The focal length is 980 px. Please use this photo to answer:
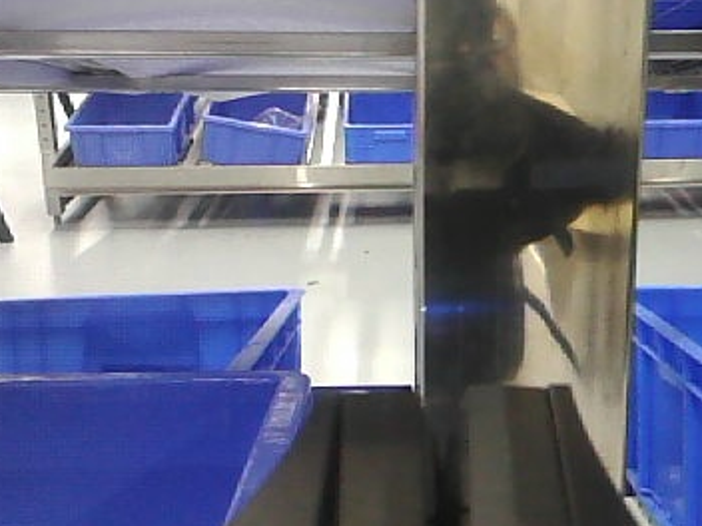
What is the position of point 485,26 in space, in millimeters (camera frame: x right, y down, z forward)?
(27, -48, 194)

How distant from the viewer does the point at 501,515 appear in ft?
0.303

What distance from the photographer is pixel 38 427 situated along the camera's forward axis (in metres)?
0.516

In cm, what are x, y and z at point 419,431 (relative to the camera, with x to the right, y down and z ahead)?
(0.8, 1.8, 10.8)

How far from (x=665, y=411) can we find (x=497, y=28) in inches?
23.26

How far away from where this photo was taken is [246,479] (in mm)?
445

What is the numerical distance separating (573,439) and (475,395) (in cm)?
1.2

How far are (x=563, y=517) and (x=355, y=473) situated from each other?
22mm

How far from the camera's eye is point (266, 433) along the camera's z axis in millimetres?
479

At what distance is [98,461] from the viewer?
517 millimetres

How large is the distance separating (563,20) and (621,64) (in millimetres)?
14

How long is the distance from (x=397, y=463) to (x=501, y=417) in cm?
1.3

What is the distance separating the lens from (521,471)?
0.098 metres

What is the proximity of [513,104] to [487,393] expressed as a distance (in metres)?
0.093

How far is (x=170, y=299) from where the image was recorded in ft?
3.075

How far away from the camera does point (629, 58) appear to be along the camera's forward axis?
0.612 ft

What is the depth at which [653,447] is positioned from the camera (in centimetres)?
76.9

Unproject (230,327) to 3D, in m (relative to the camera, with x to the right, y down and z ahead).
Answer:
(-0.109, 0.059, 0.920)

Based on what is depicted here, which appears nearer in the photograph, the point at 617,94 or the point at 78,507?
the point at 617,94
